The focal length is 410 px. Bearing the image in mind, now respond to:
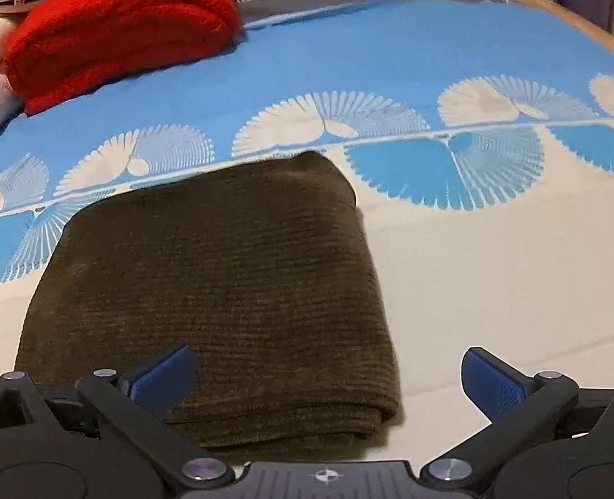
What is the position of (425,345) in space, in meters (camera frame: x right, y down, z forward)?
(0.096, 0.079, 0.326)

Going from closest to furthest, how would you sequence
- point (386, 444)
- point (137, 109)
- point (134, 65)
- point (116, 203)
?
point (386, 444)
point (116, 203)
point (137, 109)
point (134, 65)

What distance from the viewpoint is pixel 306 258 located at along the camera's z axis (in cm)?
34.6

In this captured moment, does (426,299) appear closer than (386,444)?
No

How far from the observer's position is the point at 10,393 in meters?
0.07

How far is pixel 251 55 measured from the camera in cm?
82.1

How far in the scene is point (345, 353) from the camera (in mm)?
292

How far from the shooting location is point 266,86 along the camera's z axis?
698mm

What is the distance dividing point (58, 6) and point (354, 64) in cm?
68.1

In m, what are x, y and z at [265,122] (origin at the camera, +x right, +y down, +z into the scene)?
(-0.064, -0.193, 0.609)

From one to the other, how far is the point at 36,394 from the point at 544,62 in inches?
34.87

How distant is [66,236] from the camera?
0.40 metres

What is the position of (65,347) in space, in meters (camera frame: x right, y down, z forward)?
(-0.210, 0.083, 0.308)

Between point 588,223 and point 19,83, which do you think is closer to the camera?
point 588,223

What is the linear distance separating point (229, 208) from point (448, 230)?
0.721 feet

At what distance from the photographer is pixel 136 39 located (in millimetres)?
785

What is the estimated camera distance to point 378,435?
279mm

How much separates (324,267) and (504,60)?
0.62 metres

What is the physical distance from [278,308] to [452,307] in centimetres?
15.1

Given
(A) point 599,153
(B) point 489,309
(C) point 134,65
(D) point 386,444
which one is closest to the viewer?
(D) point 386,444

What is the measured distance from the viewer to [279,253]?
13.82 inches

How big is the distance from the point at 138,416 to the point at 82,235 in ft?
1.24

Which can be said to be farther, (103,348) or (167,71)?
(167,71)
